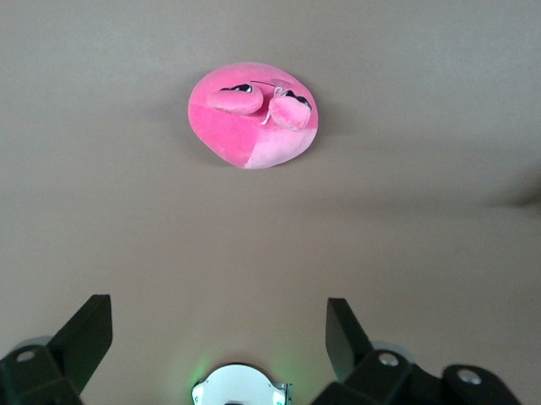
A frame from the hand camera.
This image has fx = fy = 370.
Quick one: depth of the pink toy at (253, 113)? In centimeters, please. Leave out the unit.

43.7

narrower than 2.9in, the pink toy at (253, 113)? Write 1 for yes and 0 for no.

0

